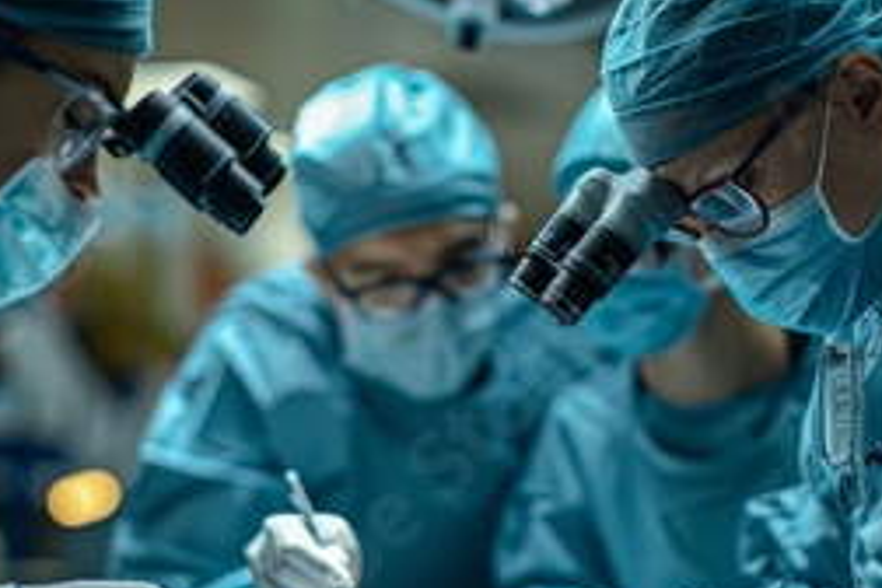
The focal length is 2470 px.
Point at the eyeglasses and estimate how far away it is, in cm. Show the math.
Position in the image: (418, 288)
Edge pixels: (337, 292), (509, 264)
Span in the image = √((509 - 337)² + (292 - 264)²) = 174 px
True span ≈ 17.3 cm
Depth = focal length · true span / span in the image = 2470 · 17.3 / 174 = 245.6 cm
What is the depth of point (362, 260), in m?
2.466
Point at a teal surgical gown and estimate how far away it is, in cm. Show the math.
Position in the image: (337, 456)
Edge pixels: (138, 470), (526, 446)
Span in the image = √((526 - 138)² + (470 - 446)²) = 389 px
True span ≈ 38.9 cm
Depth = focal length · true span / span in the image = 2470 · 38.9 / 389 = 247.0 cm
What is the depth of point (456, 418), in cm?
249.3
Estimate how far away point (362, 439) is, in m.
2.481
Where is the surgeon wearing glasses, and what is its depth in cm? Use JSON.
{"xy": [358, 393], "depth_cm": 249.4}
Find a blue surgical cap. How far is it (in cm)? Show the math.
Position in the image: (390, 155)
Edge pixels: (295, 166), (495, 148)
Span in the image = √((495 - 295)² + (166 - 148)²) = 201 px
True span ≈ 19.9 cm
Depth = focal length · true span / span in the image = 2470 · 19.9 / 201 = 244.5 cm
